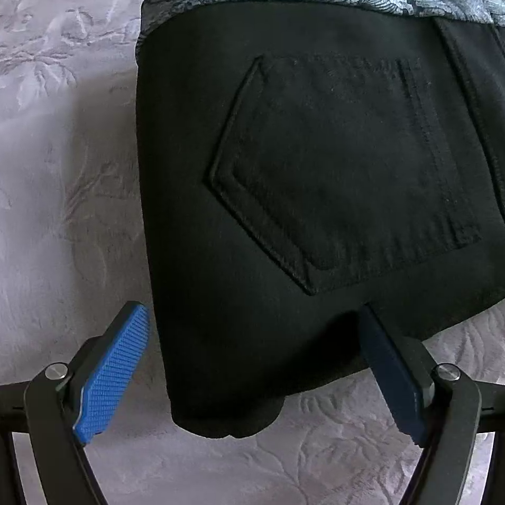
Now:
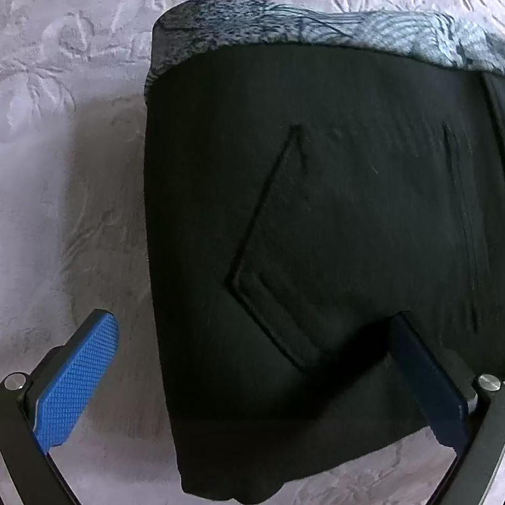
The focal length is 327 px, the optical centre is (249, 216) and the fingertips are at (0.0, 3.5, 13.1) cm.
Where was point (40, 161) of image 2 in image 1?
[46, 129]
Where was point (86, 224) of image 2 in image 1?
[86, 176]
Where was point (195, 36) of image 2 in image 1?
[175, 2]
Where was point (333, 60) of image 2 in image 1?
[289, 10]
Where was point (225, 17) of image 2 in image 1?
out of view
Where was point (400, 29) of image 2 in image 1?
out of view
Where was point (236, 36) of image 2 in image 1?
out of view
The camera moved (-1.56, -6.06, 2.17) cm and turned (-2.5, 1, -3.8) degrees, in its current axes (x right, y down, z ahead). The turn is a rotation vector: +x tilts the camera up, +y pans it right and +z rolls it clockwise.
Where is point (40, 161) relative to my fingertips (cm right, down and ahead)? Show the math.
Match in image 1: (46, 129)
Lens distortion: too large to triangulate
Estimated depth ≈ 22.9 cm
Right of the camera ≈ -17.3 cm
Down from the camera ≈ -4.5 cm
Offset = (right, down, depth) - fingertips = (-17.3, -4.5, 22.9) - (0.0, 3.5, 13.1) = (-17.3, -8.0, 9.8) cm
Would closing now pinch that exact spot? no
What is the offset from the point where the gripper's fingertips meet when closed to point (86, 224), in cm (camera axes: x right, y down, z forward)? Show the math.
Match in image 1: (86, 176)
Lens distortion: too large to triangulate
Estimated depth ≈ 22.6 cm
Right of the camera ≈ -12.3 cm
Down from the camera ≈ 0.6 cm
Offset = (right, down, depth) - fingertips = (-12.3, 0.6, 22.6) - (0.0, 3.5, 13.1) = (-12.3, -2.9, 9.5) cm
Would closing now pinch that exact spot? no
